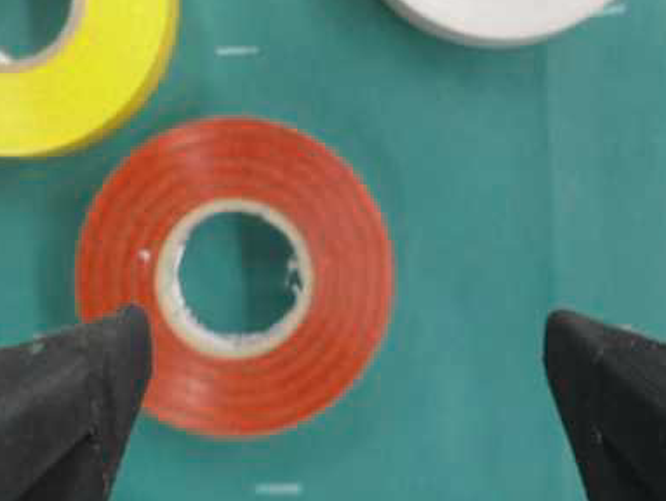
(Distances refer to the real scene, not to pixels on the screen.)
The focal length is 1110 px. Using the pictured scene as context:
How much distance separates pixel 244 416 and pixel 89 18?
3.98 inches

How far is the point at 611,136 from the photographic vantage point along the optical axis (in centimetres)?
28.6

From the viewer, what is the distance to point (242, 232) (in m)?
0.280

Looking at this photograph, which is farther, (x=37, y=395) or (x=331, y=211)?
(x=331, y=211)

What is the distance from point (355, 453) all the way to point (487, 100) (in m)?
0.097

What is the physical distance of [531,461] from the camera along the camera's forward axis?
28.5 cm

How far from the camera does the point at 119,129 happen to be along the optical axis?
0.280m

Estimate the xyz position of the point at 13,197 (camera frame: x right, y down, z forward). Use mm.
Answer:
(-81, -13, 280)

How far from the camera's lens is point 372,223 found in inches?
10.41

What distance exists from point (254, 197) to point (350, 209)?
2.3 centimetres

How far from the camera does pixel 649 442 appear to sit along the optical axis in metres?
0.113

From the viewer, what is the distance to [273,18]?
11.14 inches

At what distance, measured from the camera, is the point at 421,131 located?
0.932 feet

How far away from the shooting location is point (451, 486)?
0.285 metres

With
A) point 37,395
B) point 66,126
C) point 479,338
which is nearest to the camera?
point 37,395

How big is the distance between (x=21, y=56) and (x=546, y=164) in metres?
0.135

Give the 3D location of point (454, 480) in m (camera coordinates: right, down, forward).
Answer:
(0.032, 0.060, 0.285)

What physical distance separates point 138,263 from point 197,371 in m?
0.029

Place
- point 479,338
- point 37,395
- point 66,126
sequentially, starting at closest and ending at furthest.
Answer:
1. point 37,395
2. point 66,126
3. point 479,338

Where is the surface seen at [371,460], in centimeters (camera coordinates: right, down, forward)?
(1.0, 5.4, 28.4)

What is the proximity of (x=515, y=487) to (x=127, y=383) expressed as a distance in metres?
0.162

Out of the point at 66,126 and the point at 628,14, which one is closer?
the point at 66,126

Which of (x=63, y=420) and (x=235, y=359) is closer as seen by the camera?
(x=63, y=420)
